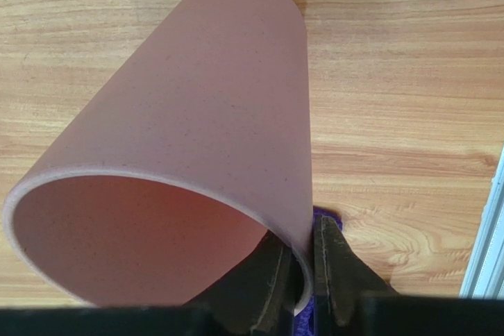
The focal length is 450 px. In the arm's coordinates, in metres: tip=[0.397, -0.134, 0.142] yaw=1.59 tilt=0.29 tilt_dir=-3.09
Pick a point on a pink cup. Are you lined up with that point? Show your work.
Pink cup: pixel (187, 130)
Spot straight below the gripper: (305, 76)
Gap right in the image ≈ -0.026 m
Gap up in the image ≈ 0.046 m (measured in the arm's xy plane; from this camera angle, the point appears below the landing spot)
Image right, in the arm's axes = (cos(yaw), sin(yaw)) = (cos(1.59), sin(1.59)) = (-0.019, 1.000)
Image up, in the arm's axes = (-sin(yaw), cos(yaw)) = (-1.000, -0.019)
Move = gap right · image right + gap up · image up = -0.026 · (-0.019, 1.000) + 0.046 · (-1.000, -0.019) = (-0.046, -0.027) m
New position = tip + move = (0.397, -0.134) + (-0.046, -0.027) = (0.351, -0.161) m
Length of the move = √((-0.046)² + (-0.027)²) = 0.053 m
Lined up (within 0.02 m)? 0.053 ≥ 0.02, so no
